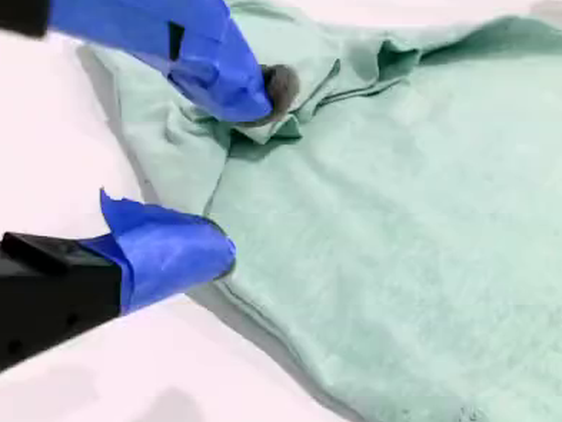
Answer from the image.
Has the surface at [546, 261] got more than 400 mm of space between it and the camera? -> no
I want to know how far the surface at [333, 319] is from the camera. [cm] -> Approximately 17.5 cm.
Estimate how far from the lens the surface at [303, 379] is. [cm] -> 16.6 cm from the camera.
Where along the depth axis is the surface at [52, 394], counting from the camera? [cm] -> Its depth is about 16.3 cm.
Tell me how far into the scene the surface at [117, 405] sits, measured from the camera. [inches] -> Depth: 6.3 in.
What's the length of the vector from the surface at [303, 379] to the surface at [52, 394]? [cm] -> ~6.7 cm
